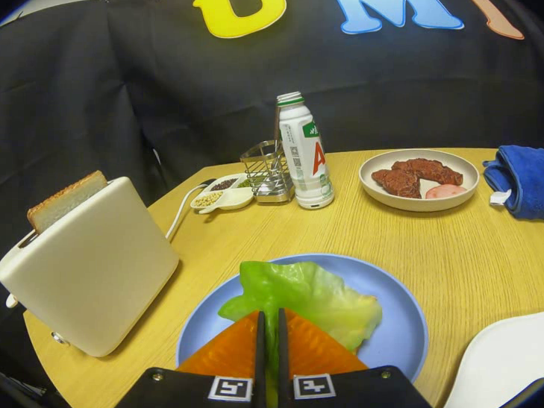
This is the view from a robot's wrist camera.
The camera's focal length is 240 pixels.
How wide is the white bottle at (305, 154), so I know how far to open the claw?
5.7 cm
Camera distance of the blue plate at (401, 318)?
15.9 cm
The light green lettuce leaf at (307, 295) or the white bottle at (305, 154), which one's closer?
The light green lettuce leaf
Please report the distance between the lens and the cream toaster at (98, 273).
20.5 cm
